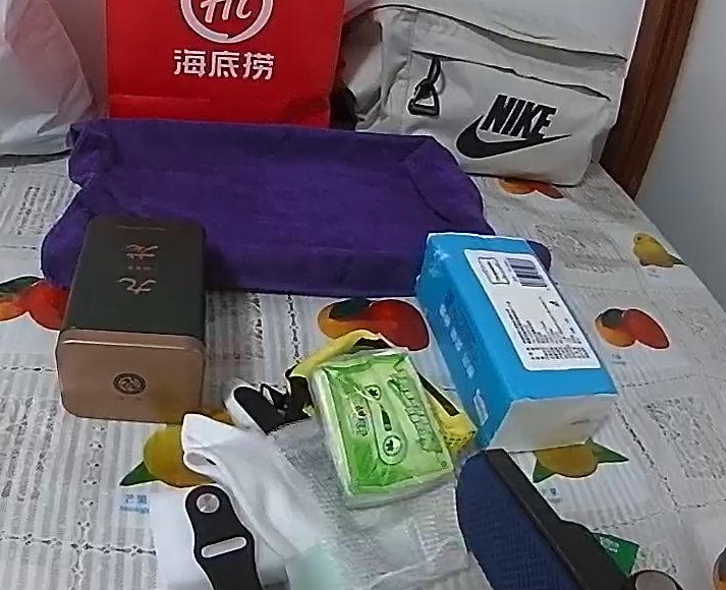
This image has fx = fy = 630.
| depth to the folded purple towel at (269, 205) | 54.1 cm |
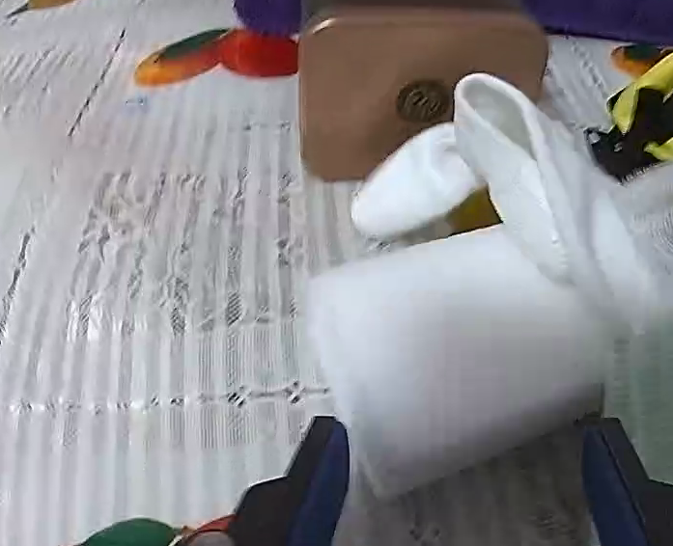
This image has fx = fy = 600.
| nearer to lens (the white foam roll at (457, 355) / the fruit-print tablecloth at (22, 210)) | The white foam roll |
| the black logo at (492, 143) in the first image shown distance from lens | 65.8 cm |
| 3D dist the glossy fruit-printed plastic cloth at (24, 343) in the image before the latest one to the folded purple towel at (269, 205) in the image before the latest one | 25.2 cm |
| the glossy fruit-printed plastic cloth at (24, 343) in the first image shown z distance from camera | 35.8 cm |
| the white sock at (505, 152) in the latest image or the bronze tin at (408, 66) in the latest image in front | The white sock |
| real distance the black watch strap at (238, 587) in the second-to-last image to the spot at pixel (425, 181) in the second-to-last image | 44.0 cm |
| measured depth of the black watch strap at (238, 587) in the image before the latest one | 25.2 cm |
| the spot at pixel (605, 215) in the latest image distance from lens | 12.1 cm |
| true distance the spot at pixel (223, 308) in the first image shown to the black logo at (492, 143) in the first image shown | 37.3 cm |
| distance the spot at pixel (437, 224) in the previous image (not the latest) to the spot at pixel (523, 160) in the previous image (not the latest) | 17.8 cm |
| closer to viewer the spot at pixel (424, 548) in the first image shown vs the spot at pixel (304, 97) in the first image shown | The spot at pixel (424, 548) in the first image shown |
